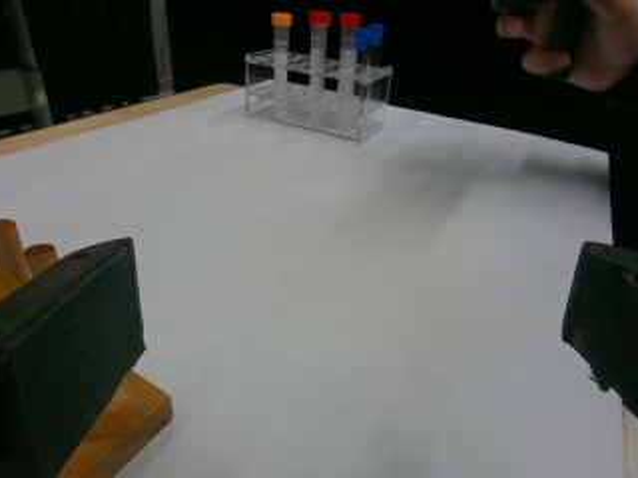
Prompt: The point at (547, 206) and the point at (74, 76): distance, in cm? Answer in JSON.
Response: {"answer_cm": 244.5}

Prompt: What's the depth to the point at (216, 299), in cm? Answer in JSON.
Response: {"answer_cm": 25.1}

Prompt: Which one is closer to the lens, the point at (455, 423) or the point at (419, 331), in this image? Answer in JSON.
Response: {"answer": "point at (455, 423)"}

